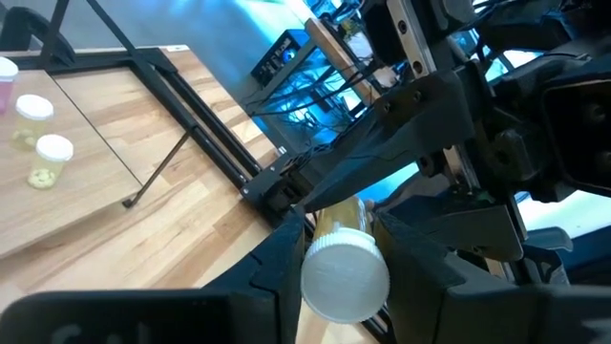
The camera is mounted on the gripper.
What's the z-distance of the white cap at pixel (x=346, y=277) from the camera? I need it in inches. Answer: Close to 3.4 in.
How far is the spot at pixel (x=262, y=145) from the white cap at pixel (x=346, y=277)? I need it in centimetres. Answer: It's about 63.7 cm.
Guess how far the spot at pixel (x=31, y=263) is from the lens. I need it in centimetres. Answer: 31.5 cm or so.
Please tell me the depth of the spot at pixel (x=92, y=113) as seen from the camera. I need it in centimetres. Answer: Around 45.5 cm.
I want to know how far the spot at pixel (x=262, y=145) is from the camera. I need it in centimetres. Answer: I'd say 70.6 cm.
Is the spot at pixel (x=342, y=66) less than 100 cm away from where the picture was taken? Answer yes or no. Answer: no
